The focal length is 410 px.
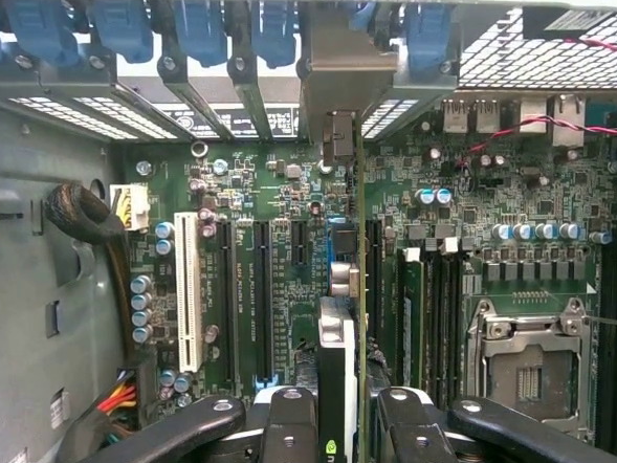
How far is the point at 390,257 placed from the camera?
23.5 cm

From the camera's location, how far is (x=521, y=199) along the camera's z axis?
0.775 ft

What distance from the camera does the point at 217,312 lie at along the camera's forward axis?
0.770 ft

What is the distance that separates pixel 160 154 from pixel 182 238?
0.05 meters

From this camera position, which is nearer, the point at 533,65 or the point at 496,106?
the point at 533,65

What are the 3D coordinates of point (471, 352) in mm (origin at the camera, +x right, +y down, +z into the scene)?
(96, 71, 237)

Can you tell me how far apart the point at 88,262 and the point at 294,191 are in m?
0.11

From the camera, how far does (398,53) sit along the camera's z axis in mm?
121

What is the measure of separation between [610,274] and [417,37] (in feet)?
0.70

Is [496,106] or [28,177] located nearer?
[28,177]

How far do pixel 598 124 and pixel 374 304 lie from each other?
16.5 centimetres

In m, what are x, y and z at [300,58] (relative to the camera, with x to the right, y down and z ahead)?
(-0.002, -0.051, 0.122)

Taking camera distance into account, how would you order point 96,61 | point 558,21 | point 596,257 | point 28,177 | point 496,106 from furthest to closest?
point 596,257 > point 496,106 > point 28,177 > point 96,61 > point 558,21

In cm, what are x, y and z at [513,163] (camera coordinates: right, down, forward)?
(11.8, -3.9, 23.4)

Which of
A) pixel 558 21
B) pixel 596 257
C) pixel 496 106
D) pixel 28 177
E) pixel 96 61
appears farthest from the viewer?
pixel 596 257

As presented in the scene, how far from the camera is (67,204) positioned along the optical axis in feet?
0.55

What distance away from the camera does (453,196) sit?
0.770 feet

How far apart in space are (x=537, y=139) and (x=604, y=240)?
2.87 inches

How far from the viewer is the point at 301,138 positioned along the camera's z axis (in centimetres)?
22.7

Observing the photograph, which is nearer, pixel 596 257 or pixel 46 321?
pixel 46 321

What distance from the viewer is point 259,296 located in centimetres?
23.3

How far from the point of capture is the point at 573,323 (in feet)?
0.78

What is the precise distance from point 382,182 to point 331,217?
35 millimetres
